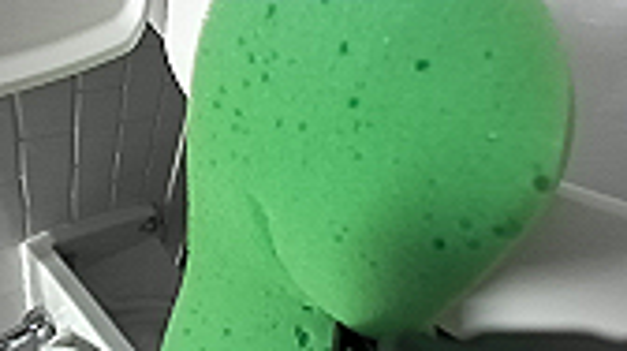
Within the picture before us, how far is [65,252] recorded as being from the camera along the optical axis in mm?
693

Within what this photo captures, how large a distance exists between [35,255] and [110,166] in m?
0.217

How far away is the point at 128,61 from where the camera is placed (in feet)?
1.872

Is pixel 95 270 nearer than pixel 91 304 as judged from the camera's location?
No

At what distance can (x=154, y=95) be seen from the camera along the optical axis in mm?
660

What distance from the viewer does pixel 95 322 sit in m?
0.574

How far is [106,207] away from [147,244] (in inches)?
7.38

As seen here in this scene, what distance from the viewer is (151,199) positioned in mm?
858

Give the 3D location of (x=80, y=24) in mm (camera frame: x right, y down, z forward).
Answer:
(-133, -91, 191)

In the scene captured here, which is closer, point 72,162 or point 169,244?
point 72,162

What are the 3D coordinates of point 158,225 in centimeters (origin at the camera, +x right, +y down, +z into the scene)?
(-41.1, 13.4, 91.6)

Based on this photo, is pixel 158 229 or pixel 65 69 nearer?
pixel 65 69

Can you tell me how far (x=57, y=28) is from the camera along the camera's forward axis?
0.186 meters

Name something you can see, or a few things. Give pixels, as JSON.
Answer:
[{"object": "sponge", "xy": [375, 162]}]

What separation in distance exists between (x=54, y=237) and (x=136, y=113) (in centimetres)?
30.7

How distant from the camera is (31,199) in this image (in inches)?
23.41

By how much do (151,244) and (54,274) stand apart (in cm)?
29.3

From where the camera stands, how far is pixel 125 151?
0.693 meters
